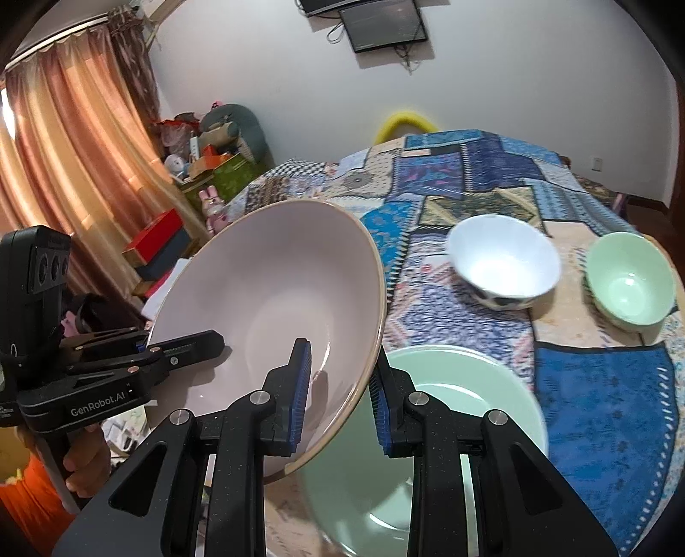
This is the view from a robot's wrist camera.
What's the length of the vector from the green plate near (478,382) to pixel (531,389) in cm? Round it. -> 6 cm.
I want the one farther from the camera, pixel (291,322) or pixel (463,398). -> Pixel (463,398).
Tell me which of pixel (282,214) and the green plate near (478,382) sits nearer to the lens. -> Pixel (282,214).
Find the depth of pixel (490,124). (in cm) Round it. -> 107 cm.
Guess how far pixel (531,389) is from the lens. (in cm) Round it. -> 17 cm.
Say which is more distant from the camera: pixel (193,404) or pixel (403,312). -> Pixel (403,312).
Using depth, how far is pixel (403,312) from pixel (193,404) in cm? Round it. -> 23 cm.
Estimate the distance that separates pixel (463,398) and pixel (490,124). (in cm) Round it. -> 151 cm.
